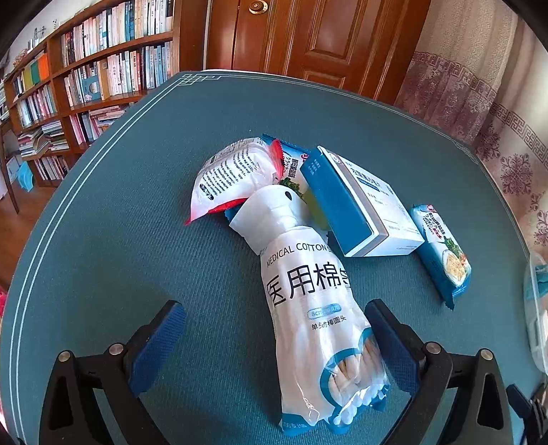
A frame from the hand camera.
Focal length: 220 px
**Roughly how far is the surface at x=262, y=337 from the surface at x=299, y=61 in the actual scene? Answer in a sentence.**
The surface at x=299, y=61 lies at a distance from the surface at x=262, y=337 of about 95.2 centimeters.

**Next: the surface at x=407, y=178 or the white pouch at x=231, y=176, which is closer to the camera? Answer in a sentence.**
Looking at the surface at x=407, y=178 and the white pouch at x=231, y=176, what sits nearer the lens is the white pouch at x=231, y=176.

**how much deeper in the frame is the surface at x=203, y=101 than the surface at x=340, y=151
Answer in a sentence.**
Seen from the camera, the surface at x=203, y=101 lies further off than the surface at x=340, y=151 by about 4.0 centimeters.

**Report the depth difference of the blue noodle packet at x=442, y=251 with respect to the surface at x=321, y=348. Answer in a sentence.**
From the camera, the blue noodle packet at x=442, y=251 is more distant than the surface at x=321, y=348 by 6.6 centimeters.

**I need to know: is the surface at x=396, y=301 nearer the camera than the surface at x=262, y=337 is? True or false?**
false

**Please determine how far apart the blue noodle packet at x=442, y=251 and the white pouch at x=231, y=176 are. Answer in a sentence.**
A straight line from the blue noodle packet at x=442, y=251 to the white pouch at x=231, y=176 would be 17.0 centimeters long.

